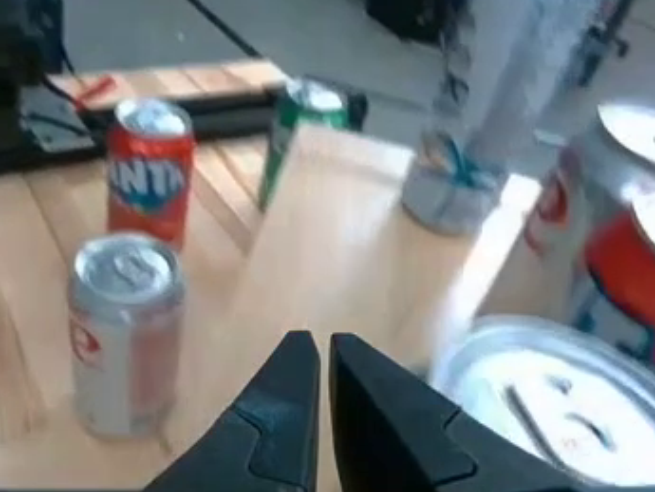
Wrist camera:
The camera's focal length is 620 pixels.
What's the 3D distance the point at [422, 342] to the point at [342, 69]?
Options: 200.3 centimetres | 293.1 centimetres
293.1 centimetres
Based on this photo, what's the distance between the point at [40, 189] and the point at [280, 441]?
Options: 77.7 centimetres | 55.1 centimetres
55.1 centimetres
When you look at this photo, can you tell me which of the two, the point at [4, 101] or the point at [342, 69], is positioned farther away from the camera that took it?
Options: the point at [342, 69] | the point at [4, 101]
the point at [342, 69]
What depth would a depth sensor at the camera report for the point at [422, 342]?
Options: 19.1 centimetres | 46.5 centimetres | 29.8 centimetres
29.8 centimetres
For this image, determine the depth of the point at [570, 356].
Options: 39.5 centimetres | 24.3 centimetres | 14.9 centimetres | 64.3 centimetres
14.9 centimetres
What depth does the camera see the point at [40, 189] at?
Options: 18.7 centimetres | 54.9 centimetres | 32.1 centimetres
54.9 centimetres
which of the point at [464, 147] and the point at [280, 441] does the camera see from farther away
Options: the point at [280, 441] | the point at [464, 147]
the point at [464, 147]
